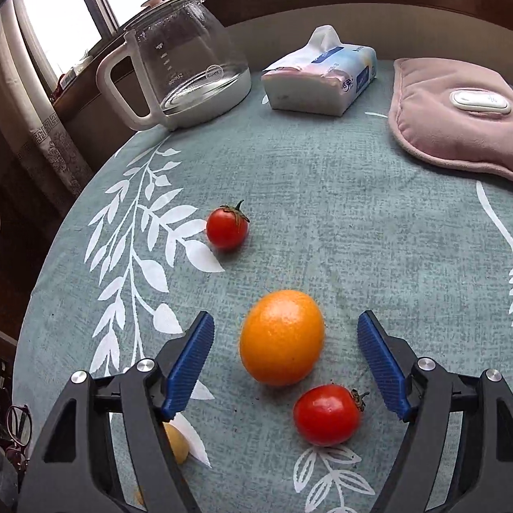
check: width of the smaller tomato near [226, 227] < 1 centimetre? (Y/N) N
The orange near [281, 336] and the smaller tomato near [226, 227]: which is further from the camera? The smaller tomato
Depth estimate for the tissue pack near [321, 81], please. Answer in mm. Approximately 195 millimetres
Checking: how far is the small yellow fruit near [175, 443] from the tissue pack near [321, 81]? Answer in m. Approximately 0.295 metres
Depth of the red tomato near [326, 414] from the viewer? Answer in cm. Approximately 8.2 centimetres
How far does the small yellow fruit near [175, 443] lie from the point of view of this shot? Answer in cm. Approximately 9.3 centimetres
